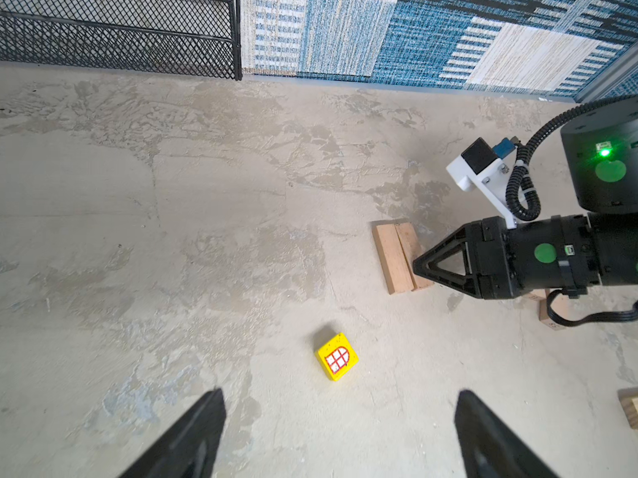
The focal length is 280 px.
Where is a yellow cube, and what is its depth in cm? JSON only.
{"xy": [338, 357], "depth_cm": 25.9}
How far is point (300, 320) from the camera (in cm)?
28.3
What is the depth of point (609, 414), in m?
0.33
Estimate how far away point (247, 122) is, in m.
0.37
